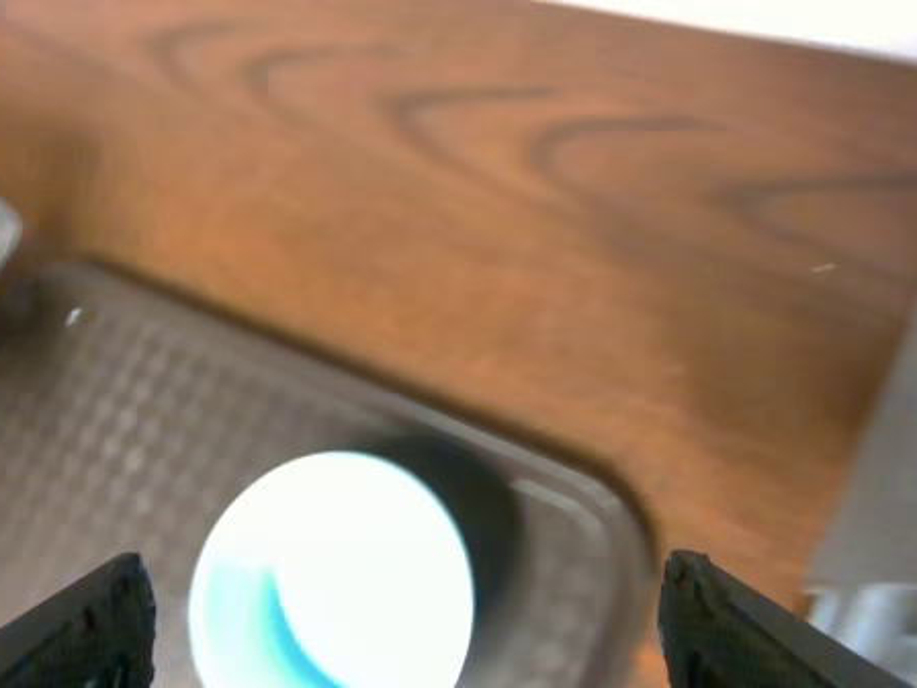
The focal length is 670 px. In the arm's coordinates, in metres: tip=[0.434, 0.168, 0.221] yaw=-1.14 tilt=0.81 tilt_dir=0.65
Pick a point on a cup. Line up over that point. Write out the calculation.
Cup: at (338, 594)
Where the gripper would land: (508, 614)
Gap right in the picture ≈ -0.079 m
Gap up in the picture ≈ 0.009 m
Picture right, in the arm's axes = (cos(yaw), sin(yaw)) = (cos(-1.14), sin(-1.14)) = (0.418, -0.909)
Picture up, in the arm's axes = (-sin(yaw), cos(yaw)) = (0.909, 0.418)
Move = gap right × picture right + gap up × picture up = -0.079 × (0.418, -0.909) + 0.009 × (0.909, 0.418) = (-0.025, 0.076) m
Goal = tip + move = (0.434, 0.168) + (-0.025, 0.076) = (0.409, 0.244) m
Length of the move = √((-0.025)² + 0.076²) = 0.080 m
Lined up already (within 0.02 m)? 0.080 ≥ 0.02, so no
